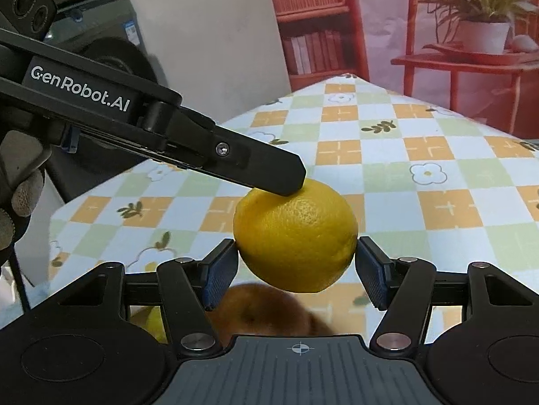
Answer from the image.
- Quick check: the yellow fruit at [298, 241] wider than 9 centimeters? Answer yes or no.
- no
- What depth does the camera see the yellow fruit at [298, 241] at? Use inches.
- About 4.9 inches.
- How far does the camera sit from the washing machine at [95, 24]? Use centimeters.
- Close to 90.6 centimeters.
